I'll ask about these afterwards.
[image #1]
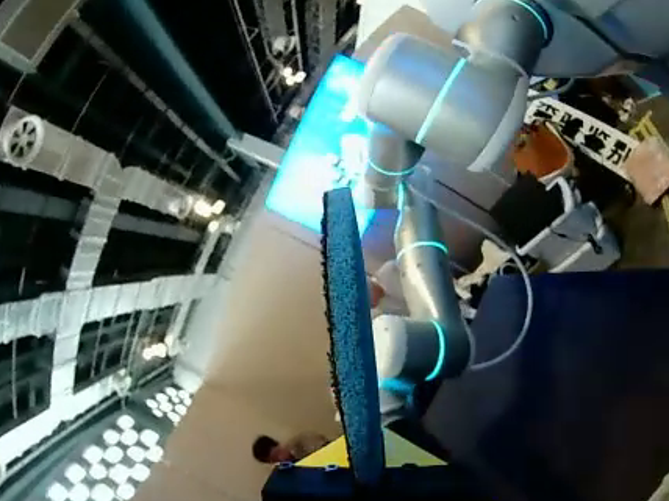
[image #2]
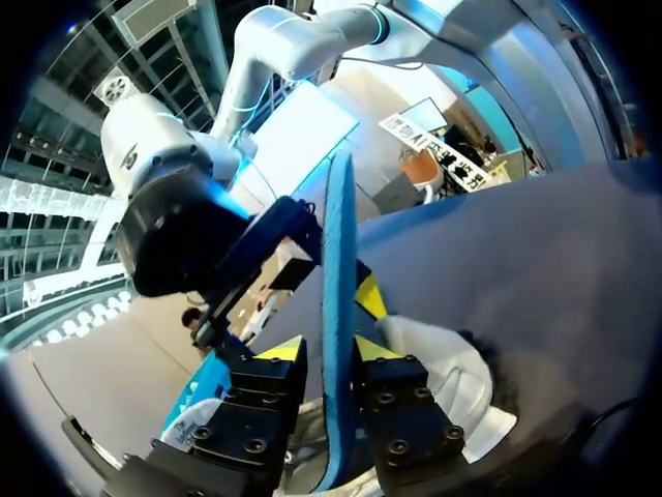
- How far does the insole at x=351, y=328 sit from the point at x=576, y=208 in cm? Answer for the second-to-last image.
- 162.1 cm
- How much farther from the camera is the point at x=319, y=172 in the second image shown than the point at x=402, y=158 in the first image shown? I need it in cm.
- 144.5 cm
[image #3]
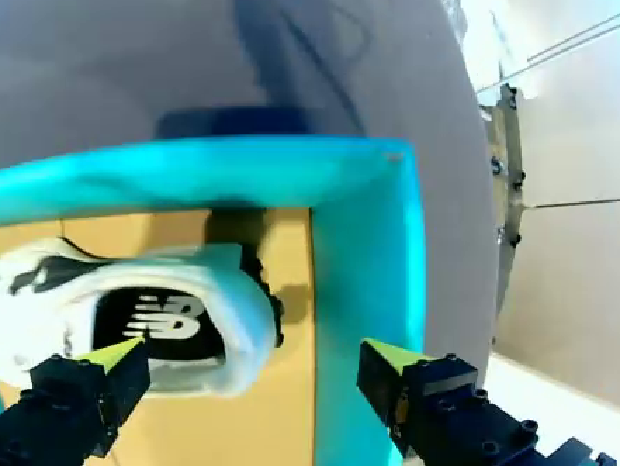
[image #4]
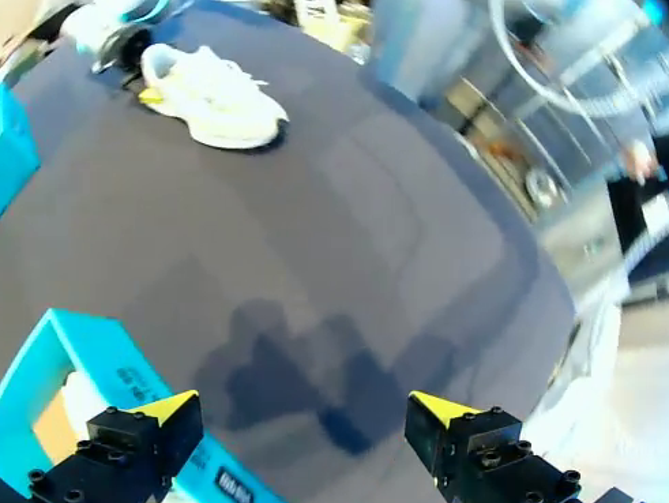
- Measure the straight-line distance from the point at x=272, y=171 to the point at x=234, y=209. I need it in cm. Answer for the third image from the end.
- 190.8 cm
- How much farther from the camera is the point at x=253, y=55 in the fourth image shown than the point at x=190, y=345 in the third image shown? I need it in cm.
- 32.0 cm
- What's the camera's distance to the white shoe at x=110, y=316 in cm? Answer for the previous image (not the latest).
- 15.4 cm
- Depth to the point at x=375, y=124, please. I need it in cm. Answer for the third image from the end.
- 207.8 cm
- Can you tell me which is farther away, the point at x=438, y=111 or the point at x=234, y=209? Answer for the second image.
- the point at x=438, y=111
